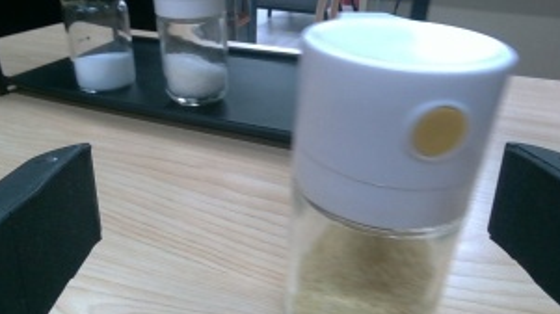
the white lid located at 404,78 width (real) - 5 centimetres
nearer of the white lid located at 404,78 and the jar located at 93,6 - the white lid
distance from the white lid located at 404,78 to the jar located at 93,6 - 33 centimetres
